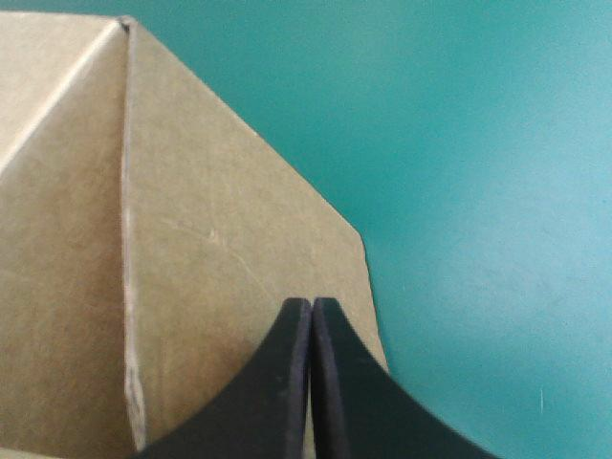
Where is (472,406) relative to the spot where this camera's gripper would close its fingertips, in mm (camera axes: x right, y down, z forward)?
(77, 61, 100)

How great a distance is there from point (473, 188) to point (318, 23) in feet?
0.501

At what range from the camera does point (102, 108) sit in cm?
10.5

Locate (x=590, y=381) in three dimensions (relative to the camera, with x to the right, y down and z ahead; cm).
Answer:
(12.4, 7.5, 20.7)

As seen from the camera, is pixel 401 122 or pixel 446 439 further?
pixel 401 122

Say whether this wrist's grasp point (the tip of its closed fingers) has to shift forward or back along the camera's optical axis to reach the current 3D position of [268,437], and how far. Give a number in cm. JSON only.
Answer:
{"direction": "back", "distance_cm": 5.9}

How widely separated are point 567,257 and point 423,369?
0.284 feet

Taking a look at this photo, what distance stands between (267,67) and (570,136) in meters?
0.189

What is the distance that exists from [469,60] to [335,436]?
0.810 feet

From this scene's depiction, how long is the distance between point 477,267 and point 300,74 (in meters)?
0.165

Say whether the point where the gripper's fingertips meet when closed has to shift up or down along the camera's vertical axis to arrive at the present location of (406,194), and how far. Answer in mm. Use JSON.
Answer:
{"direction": "up", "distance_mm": 39}

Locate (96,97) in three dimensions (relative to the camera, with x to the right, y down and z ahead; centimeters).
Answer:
(-4.6, -2.4, 10.5)

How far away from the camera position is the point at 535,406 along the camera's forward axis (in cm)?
21.2

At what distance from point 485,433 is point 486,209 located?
0.346 ft

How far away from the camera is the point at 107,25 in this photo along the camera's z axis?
0.111m

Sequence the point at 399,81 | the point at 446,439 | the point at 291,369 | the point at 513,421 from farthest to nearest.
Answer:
the point at 399,81 → the point at 513,421 → the point at 291,369 → the point at 446,439

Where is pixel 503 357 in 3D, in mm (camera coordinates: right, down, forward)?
(93, 70, 223)

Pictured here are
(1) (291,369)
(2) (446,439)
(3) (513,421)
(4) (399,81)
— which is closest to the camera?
(2) (446,439)

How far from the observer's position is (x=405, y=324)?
24.5cm

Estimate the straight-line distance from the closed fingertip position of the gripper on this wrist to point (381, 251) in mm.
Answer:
144

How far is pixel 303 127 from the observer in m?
0.300

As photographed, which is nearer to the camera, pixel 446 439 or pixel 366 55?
pixel 446 439

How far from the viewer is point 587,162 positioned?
0.228 meters

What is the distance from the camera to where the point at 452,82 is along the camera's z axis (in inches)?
10.51

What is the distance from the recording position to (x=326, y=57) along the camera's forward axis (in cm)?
30.6

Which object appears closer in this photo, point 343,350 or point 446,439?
point 446,439

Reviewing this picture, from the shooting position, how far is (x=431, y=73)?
0.274m
